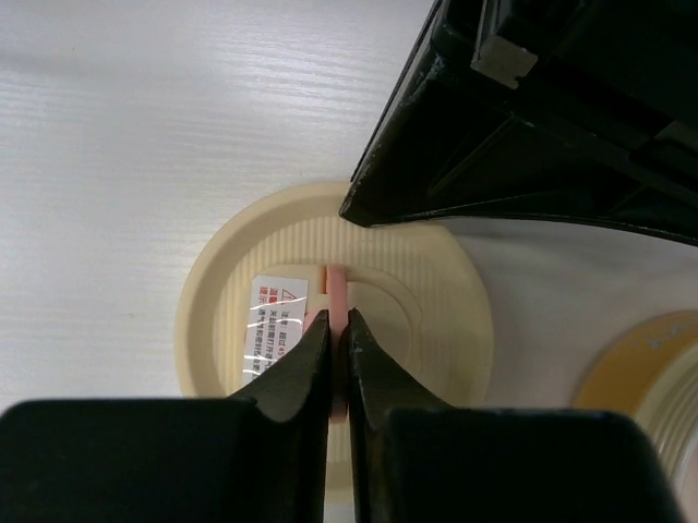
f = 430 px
Which of these is closer to the viewer: the spot at (420, 277) or the spot at (302, 364)? Answer in a sentence.

In the depth comparison of the spot at (420, 277) and the spot at (302, 364), the closer one is the spot at (302, 364).

Is the spot at (241, 241) less than 40 cm from the camera? Answer yes or no.

yes

Could you work out the distance between the spot at (315, 80) and the spot at (283, 168)? Answer in a sentence.

A string stretched from the spot at (315, 80) to the spot at (283, 168) would measure 3.9 cm.

Quick one: depth of the spot at (315, 80)? Answer in a sentence.

Along the camera's viewing axis, the spot at (315, 80) is 17.3 cm out.

Say the depth of the spot at (336, 182). Answer in a sentence.

The spot at (336, 182) has a depth from the camera of 15.5 cm.

